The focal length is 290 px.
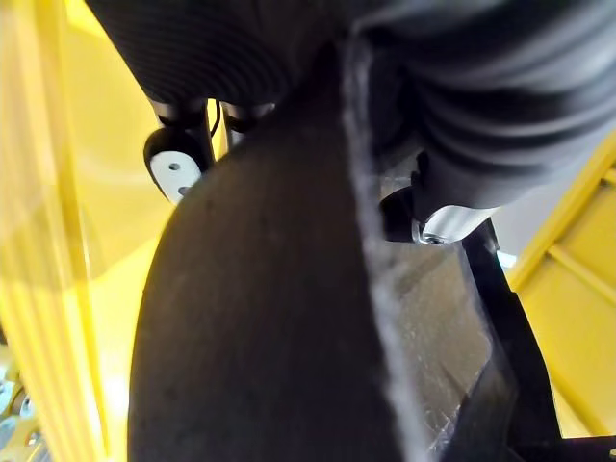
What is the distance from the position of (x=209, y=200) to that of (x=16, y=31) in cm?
11.8

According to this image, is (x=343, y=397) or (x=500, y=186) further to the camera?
(x=500, y=186)

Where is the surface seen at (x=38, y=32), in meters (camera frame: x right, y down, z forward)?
(-0.109, -0.083, 0.110)

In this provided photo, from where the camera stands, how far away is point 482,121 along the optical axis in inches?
2.13

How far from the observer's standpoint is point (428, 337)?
5.82 inches

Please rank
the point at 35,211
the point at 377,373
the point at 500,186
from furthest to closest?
the point at 35,211, the point at 500,186, the point at 377,373

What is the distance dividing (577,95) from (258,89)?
0.209ft

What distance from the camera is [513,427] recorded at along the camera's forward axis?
3.64 inches

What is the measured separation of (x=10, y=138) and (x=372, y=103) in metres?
0.15

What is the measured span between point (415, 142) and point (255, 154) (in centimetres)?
4.1

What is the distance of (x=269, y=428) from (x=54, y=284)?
0.18 metres

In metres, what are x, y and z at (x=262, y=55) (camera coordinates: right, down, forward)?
(-0.011, -0.040, 0.061)

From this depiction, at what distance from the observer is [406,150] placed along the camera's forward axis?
0.257ft

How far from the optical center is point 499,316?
0.15 meters

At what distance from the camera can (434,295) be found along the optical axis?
0.506 ft

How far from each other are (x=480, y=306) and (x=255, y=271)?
0.474 feet

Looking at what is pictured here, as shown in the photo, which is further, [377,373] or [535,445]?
[535,445]

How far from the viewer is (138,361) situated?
0.07m

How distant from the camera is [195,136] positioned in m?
0.10

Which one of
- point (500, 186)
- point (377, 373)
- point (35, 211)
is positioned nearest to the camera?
point (377, 373)

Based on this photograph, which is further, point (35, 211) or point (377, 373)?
point (35, 211)

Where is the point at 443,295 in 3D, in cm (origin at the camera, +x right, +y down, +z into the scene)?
(6.9, 2.9, 15.5)

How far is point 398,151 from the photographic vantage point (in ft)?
0.26
